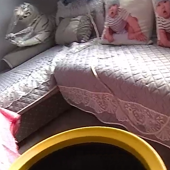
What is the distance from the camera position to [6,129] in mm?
608

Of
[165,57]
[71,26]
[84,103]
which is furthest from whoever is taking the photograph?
[71,26]

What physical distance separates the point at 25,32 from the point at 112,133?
5.818 ft

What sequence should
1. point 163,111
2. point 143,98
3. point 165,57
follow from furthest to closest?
point 165,57
point 143,98
point 163,111

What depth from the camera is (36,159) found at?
0.29 m

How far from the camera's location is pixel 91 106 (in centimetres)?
95.7

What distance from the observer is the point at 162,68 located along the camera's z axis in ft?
2.10

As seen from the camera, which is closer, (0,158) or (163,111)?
(0,158)

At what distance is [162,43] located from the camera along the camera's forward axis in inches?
34.47

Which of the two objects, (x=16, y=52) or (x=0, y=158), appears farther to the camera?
(x=16, y=52)

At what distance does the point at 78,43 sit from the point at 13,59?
2.361ft

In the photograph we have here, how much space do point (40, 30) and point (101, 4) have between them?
2.533 ft

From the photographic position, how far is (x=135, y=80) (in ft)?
2.07

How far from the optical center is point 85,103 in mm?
1000

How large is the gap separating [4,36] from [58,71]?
1183 mm

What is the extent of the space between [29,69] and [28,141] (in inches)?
21.60

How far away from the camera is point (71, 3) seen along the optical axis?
5.553ft

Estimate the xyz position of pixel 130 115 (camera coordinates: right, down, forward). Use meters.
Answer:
(0.185, 0.116, 0.697)

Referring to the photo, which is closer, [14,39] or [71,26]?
[71,26]

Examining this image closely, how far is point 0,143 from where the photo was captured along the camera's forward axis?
0.46 m

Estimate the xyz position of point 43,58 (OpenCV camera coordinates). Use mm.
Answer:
(-349, -234, 1519)

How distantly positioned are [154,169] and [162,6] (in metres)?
0.90

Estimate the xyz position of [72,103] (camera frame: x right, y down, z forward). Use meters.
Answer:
(-0.084, 0.120, 1.168)
